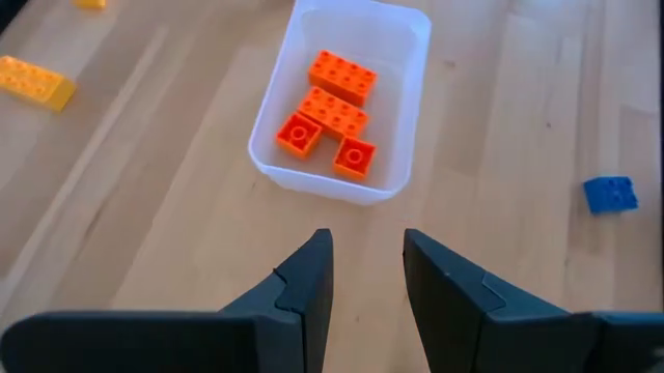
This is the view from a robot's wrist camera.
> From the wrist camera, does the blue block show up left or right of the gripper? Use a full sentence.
Relative to my fingers, the blue block is on my right.
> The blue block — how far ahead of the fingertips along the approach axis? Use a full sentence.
For the fingertips to be even with the blue block, the arm must advance 20.4 cm.
